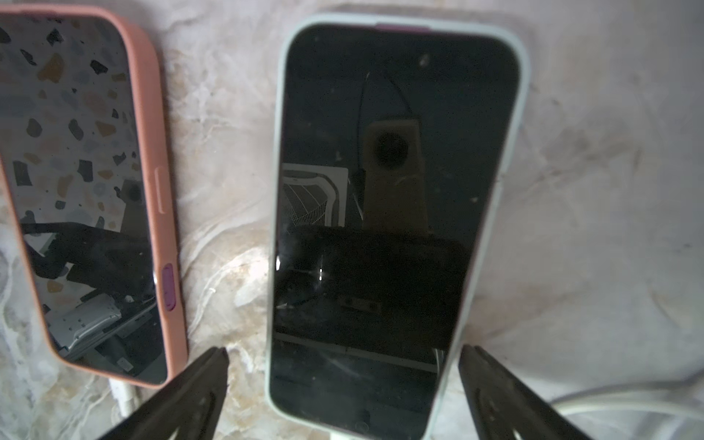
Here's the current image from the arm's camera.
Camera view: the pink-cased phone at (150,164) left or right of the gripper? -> Should be left.
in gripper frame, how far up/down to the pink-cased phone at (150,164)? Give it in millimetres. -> The gripper should go 64 mm up.
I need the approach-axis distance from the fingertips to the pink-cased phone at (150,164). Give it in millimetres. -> About 27 mm along the axis.
